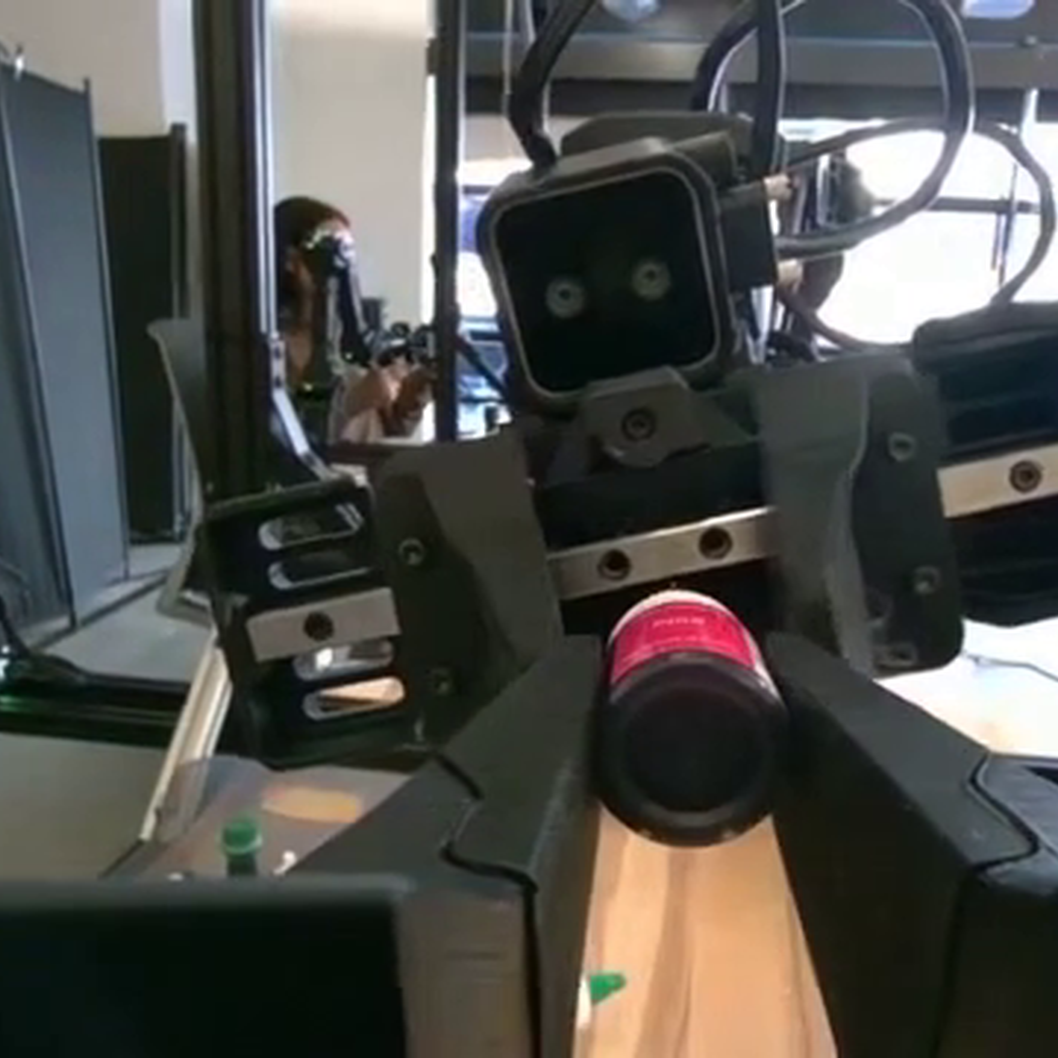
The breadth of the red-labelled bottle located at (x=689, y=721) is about 1.7 cm.
